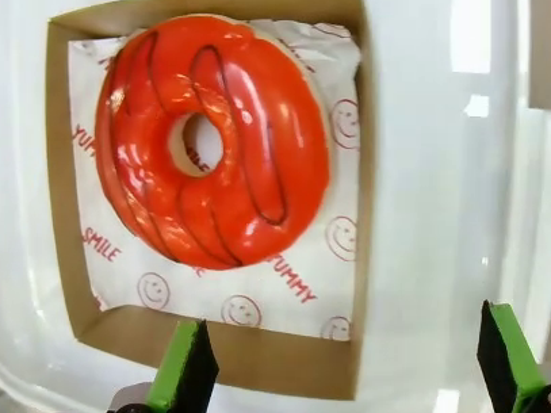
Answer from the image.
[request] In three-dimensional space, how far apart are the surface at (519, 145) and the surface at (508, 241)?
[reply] 3.3 cm.
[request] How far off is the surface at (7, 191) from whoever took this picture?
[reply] 25.0 cm.
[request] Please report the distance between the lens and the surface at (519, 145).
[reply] 14.3 cm.
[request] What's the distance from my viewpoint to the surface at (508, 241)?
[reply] 15.4 cm.
